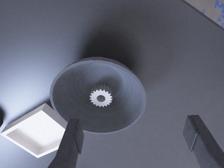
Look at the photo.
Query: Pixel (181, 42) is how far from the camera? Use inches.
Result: 7.7 in
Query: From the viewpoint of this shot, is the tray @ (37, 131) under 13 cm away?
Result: no
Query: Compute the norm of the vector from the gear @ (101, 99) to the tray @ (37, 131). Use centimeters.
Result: 14.0 cm
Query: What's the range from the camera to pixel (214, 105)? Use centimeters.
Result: 24.7 cm
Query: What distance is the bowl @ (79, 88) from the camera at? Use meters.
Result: 0.233 m
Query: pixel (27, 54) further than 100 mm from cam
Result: yes
